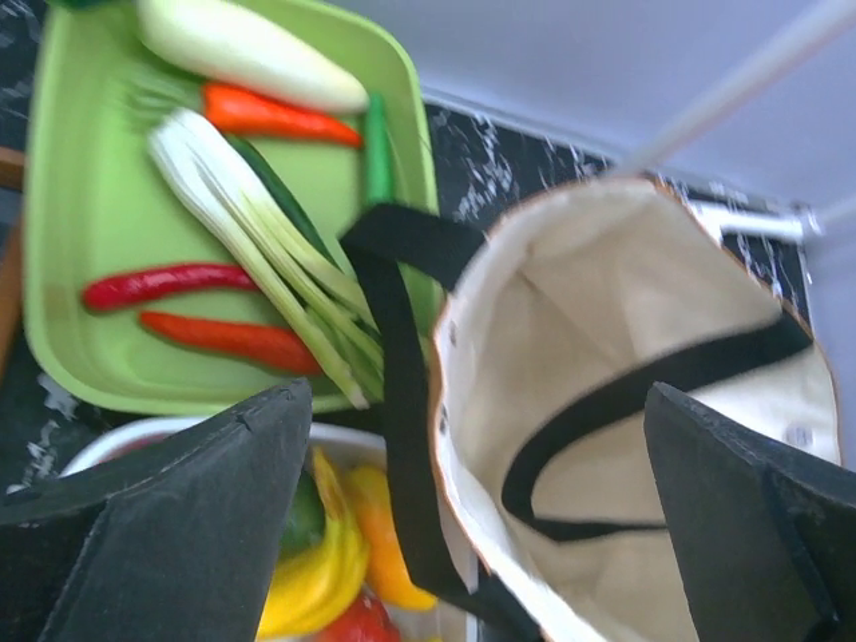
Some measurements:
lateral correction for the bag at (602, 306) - Right.
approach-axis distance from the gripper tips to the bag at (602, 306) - 6.6 inches.
